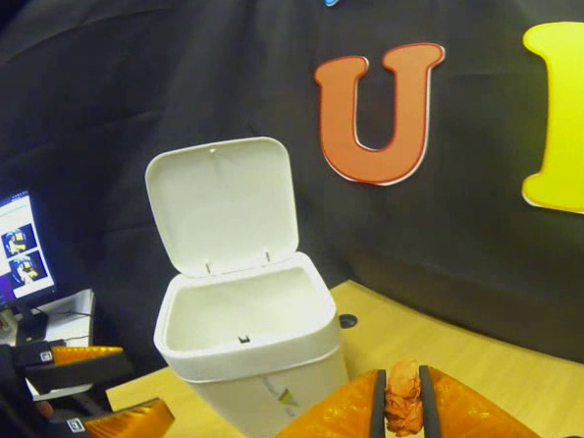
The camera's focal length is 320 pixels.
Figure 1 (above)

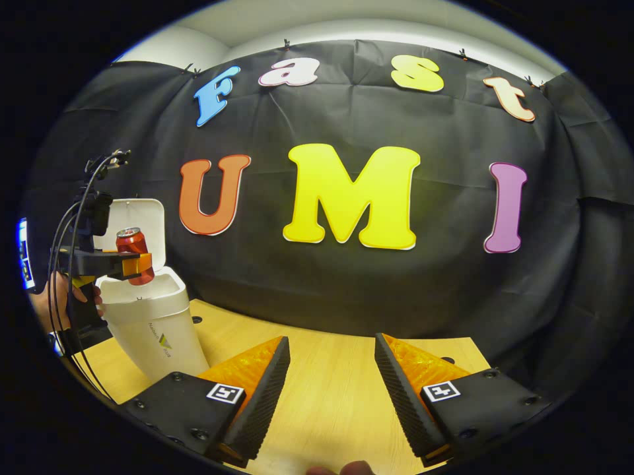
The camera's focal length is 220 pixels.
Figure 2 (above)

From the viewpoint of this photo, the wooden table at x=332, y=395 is 35 cm away.
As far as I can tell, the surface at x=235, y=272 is 66 cm from the camera.
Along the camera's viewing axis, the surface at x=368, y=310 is 58 cm out.
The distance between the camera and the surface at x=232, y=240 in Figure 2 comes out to 65 cm.
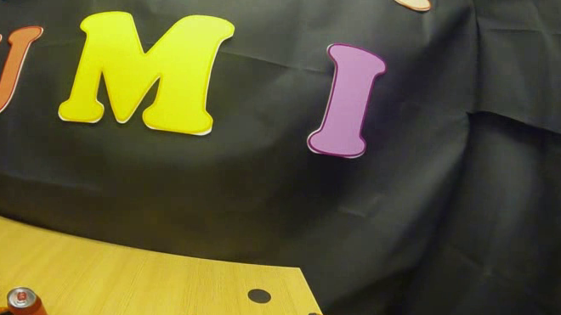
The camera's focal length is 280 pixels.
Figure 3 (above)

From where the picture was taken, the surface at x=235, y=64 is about 55 cm away.
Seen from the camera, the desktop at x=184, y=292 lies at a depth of 49 cm.
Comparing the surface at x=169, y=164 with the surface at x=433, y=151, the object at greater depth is the surface at x=433, y=151.
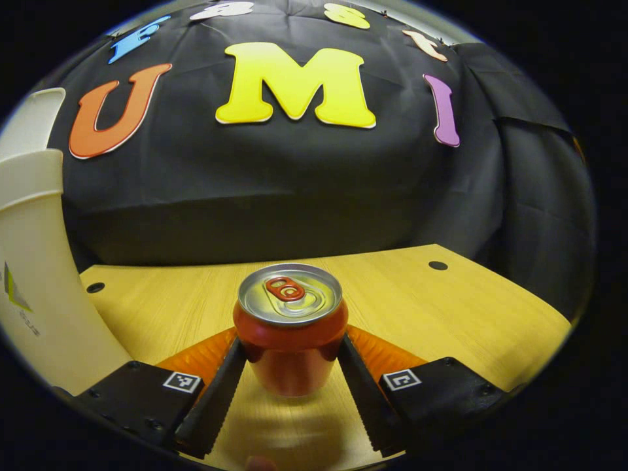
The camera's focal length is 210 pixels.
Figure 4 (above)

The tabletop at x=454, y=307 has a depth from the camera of 30 cm.
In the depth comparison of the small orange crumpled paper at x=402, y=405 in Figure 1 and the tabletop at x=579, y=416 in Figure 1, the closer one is the small orange crumpled paper.
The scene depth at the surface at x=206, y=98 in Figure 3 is 54 cm.
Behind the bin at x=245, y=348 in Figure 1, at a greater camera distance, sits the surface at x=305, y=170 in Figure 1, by 51 cm.
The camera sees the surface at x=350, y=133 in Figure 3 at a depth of 62 cm.
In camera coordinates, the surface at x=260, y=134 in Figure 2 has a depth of 60 cm.
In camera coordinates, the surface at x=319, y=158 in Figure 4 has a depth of 41 cm.
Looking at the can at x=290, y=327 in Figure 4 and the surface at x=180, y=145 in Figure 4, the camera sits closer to the can at x=290, y=327 in Figure 4.
